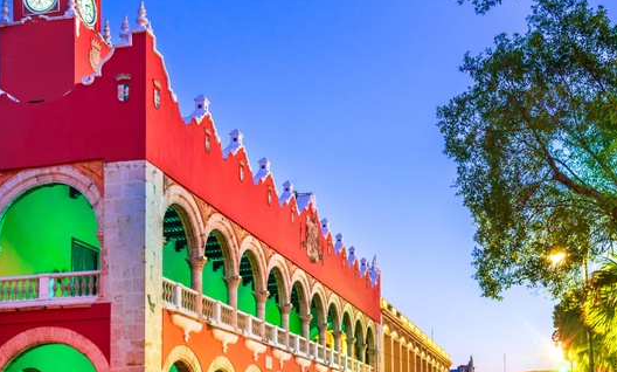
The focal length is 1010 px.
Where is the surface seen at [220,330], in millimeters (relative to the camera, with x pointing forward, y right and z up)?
(25805, -2237, -3664)

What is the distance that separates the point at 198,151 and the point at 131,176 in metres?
3.75

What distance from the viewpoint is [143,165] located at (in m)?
21.9

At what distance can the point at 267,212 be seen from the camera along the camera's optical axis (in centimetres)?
3141

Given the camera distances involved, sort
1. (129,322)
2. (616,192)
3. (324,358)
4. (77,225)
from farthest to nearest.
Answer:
(324,358)
(77,225)
(129,322)
(616,192)

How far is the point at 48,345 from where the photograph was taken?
2571 centimetres

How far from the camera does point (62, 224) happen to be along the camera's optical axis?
26.1 metres

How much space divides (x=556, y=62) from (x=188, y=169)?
10.6 meters

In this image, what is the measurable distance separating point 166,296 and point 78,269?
4.69 meters

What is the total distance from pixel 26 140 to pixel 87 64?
5.85 meters

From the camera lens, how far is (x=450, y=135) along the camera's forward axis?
61.2 feet

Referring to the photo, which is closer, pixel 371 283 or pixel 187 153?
pixel 187 153

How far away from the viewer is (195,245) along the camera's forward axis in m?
24.9

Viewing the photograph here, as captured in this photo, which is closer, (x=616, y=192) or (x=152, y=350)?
(x=616, y=192)

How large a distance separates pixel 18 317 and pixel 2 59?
901cm

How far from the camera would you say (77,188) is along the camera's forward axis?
22.6 m

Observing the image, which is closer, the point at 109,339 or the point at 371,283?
the point at 109,339

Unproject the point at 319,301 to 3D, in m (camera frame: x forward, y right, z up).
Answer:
(38.60, 0.42, -4.38)

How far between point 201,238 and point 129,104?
4.28m

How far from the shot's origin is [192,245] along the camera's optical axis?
2488cm

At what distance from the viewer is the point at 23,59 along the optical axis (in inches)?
1103

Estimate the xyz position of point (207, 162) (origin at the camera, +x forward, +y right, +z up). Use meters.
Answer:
(26.20, -2.60, 0.62)

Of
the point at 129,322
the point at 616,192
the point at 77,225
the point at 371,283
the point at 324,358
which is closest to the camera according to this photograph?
the point at 616,192
